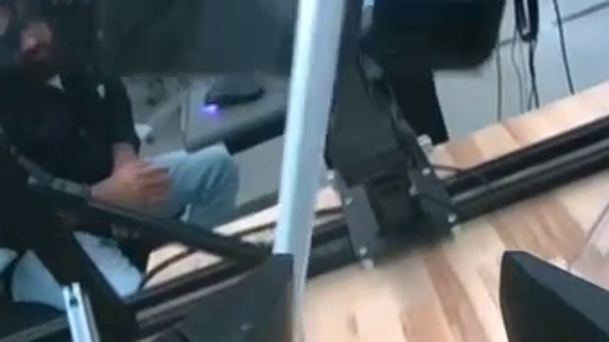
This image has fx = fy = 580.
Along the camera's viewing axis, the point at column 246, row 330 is 7.4 cm out.
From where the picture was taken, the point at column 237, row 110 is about 103.6 cm away.
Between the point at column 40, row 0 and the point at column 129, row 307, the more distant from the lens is the point at column 129, row 307.
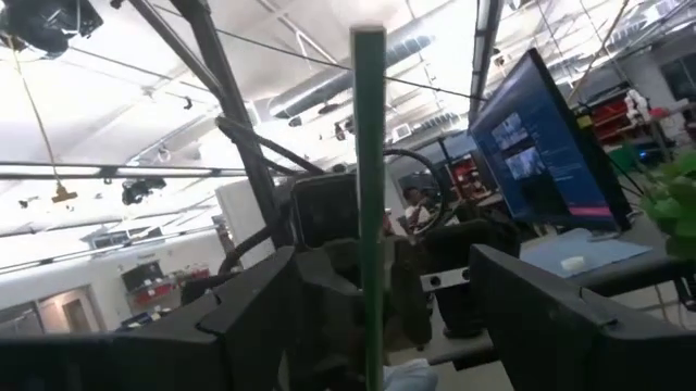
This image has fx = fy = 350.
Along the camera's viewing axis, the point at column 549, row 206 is 99.5 cm out.
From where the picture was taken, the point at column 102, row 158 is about 381.0 cm away.
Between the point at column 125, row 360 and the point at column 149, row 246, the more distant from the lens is the point at column 149, row 246.
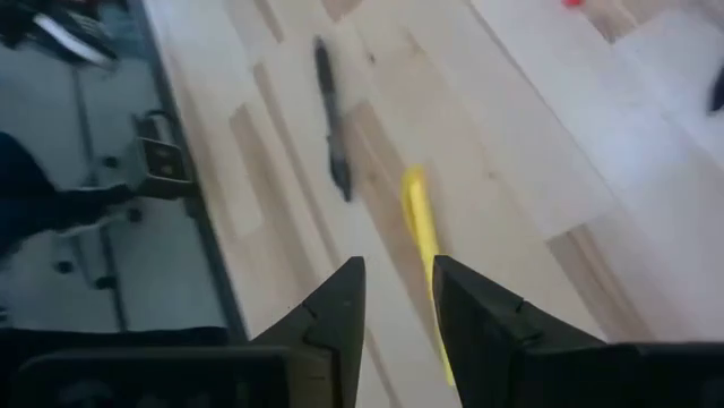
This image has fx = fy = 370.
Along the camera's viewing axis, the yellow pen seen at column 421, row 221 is 23.7 cm out.
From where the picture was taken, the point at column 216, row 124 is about 35.2 cm away.
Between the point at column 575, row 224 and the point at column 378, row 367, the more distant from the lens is the point at column 378, row 367.
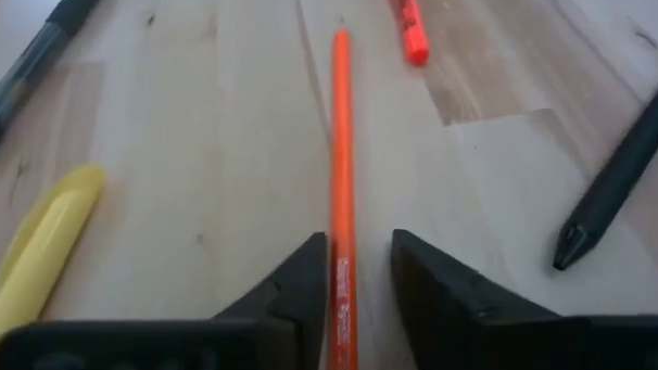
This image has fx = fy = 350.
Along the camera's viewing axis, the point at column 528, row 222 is 10.3 cm out.
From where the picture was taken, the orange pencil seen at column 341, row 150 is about 11.1 cm away.
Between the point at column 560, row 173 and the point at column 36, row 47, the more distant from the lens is the point at column 36, row 47.
